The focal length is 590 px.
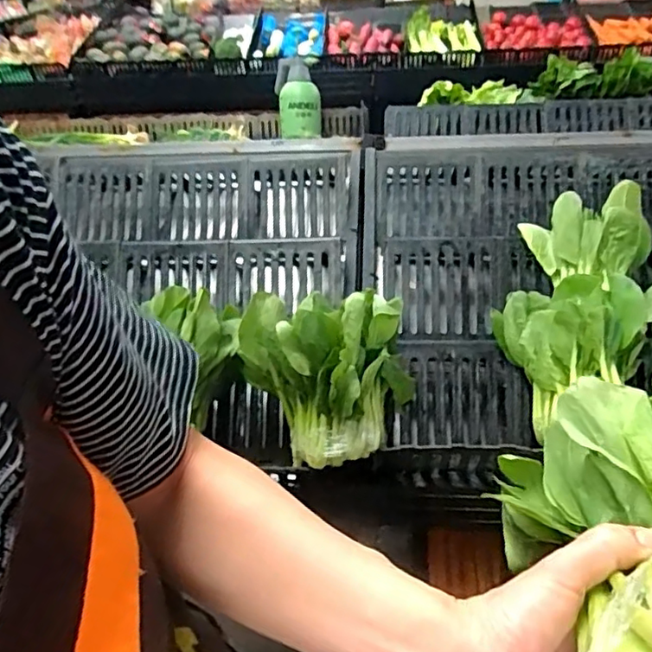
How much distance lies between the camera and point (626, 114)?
55.08 inches

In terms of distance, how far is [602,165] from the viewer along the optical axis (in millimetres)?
1059

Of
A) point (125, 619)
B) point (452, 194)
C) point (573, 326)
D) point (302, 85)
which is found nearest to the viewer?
point (125, 619)

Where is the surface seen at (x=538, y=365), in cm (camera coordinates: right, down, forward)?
(25.0, 4.6, 69.1)

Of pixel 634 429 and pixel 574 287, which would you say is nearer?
pixel 634 429

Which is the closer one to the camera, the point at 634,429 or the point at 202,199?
the point at 634,429

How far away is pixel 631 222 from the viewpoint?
0.809 m

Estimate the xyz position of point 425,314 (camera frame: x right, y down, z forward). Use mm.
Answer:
(163, -19, 965)

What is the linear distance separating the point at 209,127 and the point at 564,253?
149.8 centimetres

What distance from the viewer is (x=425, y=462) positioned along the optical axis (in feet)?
2.461

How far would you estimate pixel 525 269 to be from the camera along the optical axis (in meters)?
0.982

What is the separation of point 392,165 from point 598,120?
59.9 centimetres

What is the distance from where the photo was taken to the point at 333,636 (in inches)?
11.99

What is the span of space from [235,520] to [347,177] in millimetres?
912

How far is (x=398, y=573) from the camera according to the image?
323 mm

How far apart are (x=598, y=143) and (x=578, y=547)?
1.198m

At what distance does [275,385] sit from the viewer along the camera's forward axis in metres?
0.717

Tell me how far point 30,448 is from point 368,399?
18.71 inches

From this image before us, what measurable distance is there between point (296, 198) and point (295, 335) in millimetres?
568

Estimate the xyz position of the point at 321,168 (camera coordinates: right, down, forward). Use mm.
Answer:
(-9, -307, 1157)

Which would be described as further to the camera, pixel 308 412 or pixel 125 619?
pixel 308 412

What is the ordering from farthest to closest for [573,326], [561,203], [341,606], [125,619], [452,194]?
[452,194] → [561,203] → [573,326] → [341,606] → [125,619]

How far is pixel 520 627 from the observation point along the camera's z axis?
0.272 metres
